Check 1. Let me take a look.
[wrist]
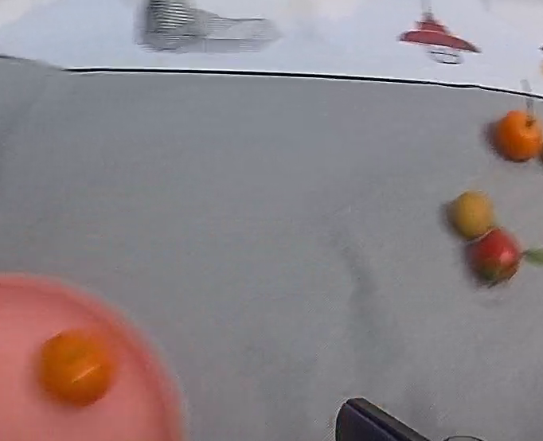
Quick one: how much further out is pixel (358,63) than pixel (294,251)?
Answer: Close to 12.7 cm.
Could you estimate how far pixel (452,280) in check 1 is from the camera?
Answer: Estimated at 36.9 cm.
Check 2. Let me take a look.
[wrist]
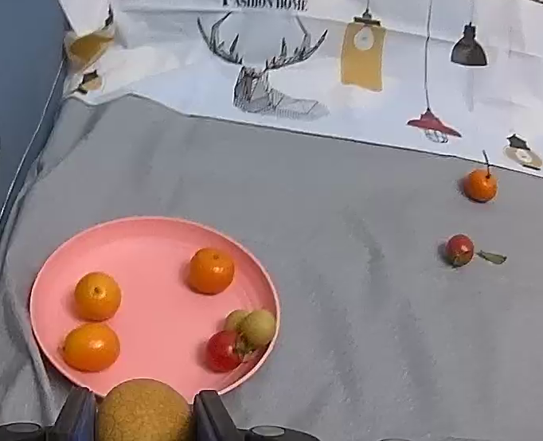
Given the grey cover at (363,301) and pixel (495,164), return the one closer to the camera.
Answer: The grey cover at (363,301) is closer to the camera.
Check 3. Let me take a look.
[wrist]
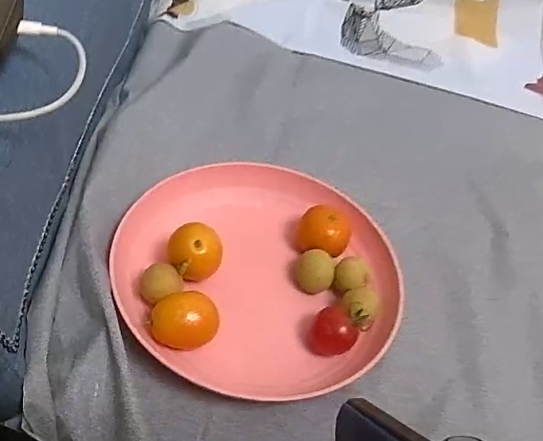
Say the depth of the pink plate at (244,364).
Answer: Around 36.8 cm.
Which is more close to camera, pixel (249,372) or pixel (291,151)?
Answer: Pixel (249,372), I think.
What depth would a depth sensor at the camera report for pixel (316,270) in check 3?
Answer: Maybe 40.8 cm.
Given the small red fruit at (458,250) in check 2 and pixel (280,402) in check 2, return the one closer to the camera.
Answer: I'd say pixel (280,402) in check 2.
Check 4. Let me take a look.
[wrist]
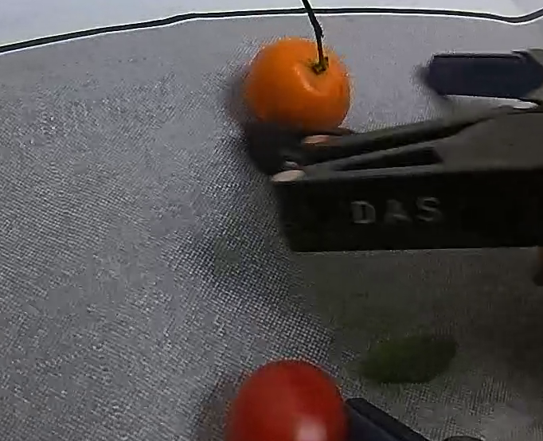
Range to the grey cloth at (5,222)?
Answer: It's 17.2 cm away.
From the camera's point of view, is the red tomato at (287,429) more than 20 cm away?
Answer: no
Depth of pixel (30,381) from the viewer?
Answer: About 14.3 cm.
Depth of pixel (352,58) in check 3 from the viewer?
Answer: It's about 65.2 cm away.
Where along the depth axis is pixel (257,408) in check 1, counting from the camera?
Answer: I'd estimate 30.3 cm.
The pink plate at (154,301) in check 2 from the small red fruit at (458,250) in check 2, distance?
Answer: It comes to 31.5 cm.
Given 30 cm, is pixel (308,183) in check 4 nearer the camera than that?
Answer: yes
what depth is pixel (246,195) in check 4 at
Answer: That's 20.0 cm.
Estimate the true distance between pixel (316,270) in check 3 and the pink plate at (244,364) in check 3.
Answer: Around 8.4 cm, point to point.
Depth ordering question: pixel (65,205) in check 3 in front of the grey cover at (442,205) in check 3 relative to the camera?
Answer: yes
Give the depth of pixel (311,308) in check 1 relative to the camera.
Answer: 34.6 cm.
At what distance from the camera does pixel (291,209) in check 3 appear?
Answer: 45.8 cm from the camera.
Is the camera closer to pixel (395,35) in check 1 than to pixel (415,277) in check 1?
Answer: no
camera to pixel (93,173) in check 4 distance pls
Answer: Roughly 19.1 cm.
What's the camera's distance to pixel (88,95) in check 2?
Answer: Somewhere near 71.9 cm.
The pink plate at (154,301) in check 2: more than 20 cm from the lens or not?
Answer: yes
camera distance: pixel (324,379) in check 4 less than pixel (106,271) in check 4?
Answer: yes
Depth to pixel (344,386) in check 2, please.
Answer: The camera is 46.7 cm from pixel (344,386) in check 2.
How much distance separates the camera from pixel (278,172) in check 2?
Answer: About 66.9 cm.
